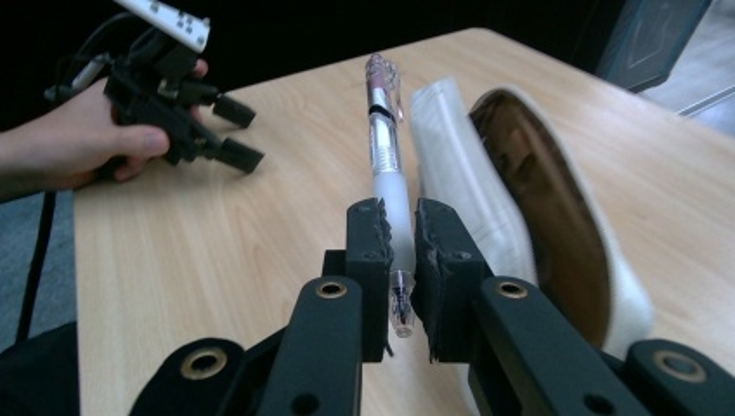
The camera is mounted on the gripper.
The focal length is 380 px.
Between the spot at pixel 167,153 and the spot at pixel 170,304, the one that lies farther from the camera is the spot at pixel 167,153.
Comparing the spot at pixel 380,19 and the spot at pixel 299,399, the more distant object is the spot at pixel 380,19.
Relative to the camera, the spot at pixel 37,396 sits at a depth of 26.5cm.
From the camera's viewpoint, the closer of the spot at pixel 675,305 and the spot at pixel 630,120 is the spot at pixel 675,305.
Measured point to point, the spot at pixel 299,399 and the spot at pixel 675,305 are 29.9cm apart.
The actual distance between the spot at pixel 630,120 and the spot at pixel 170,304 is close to 48.0cm.
